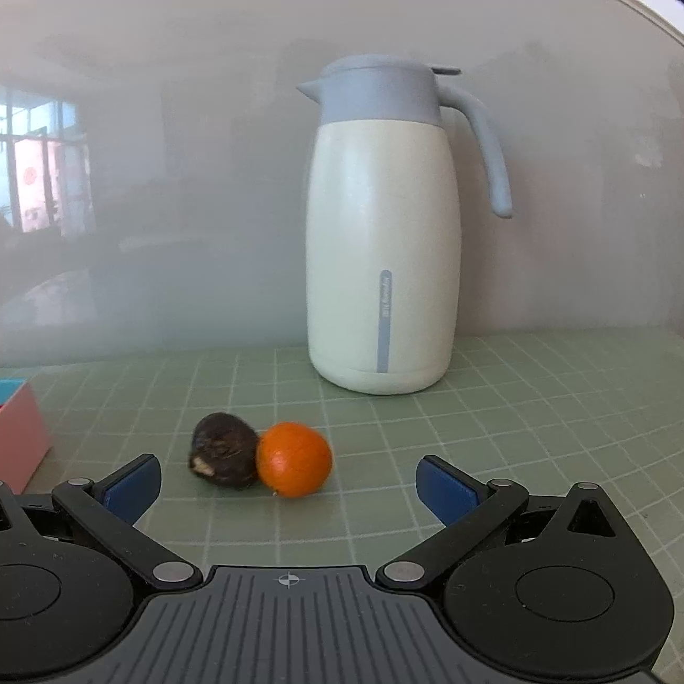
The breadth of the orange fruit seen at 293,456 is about 0.04 meters.
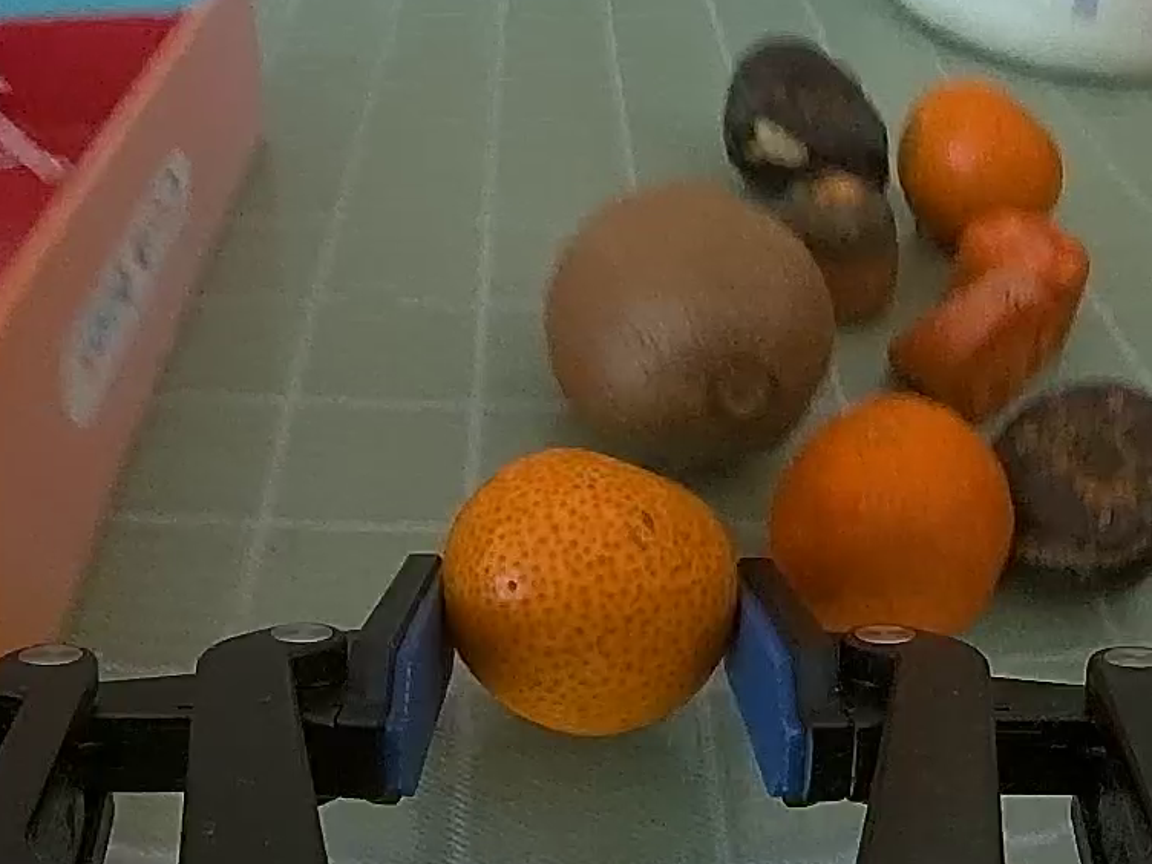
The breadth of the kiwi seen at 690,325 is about 0.05 meters.
